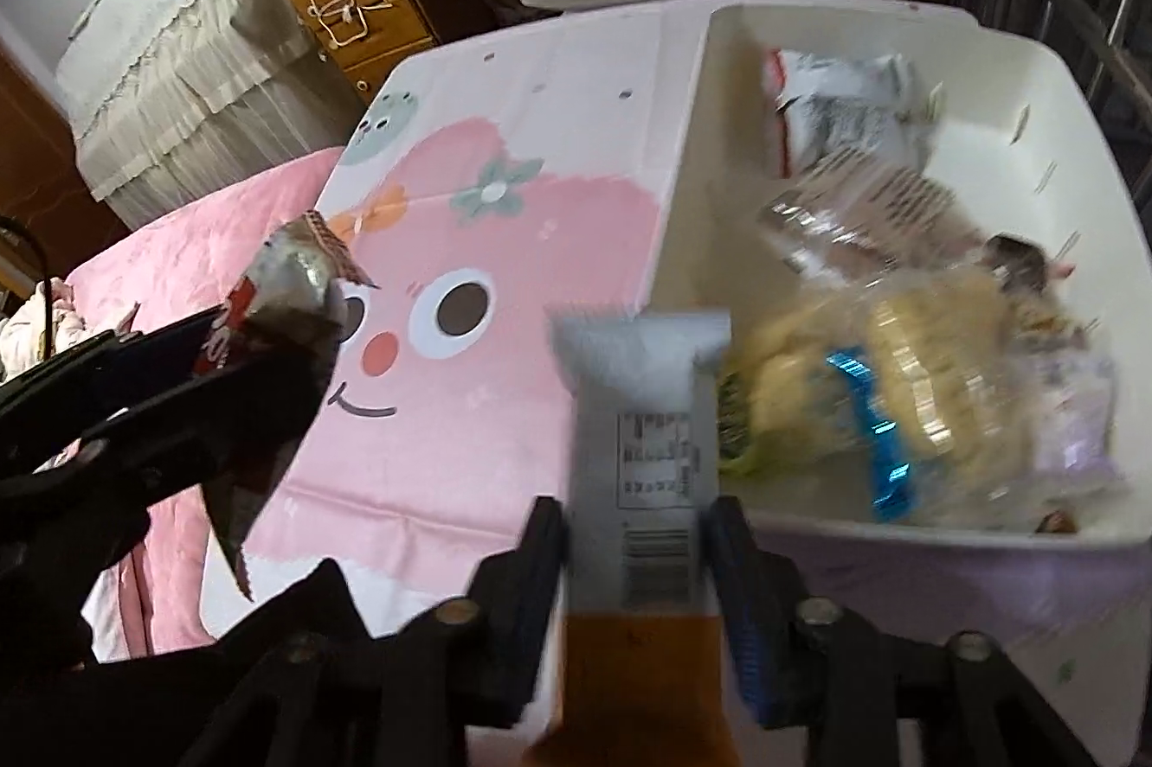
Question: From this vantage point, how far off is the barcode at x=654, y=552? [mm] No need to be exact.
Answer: 113 mm.

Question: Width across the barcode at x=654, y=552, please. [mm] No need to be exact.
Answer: 15 mm.

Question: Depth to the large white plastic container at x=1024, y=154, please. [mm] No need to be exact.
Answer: 288 mm.

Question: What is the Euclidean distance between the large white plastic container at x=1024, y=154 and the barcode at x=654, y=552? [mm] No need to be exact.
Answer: 389 mm.

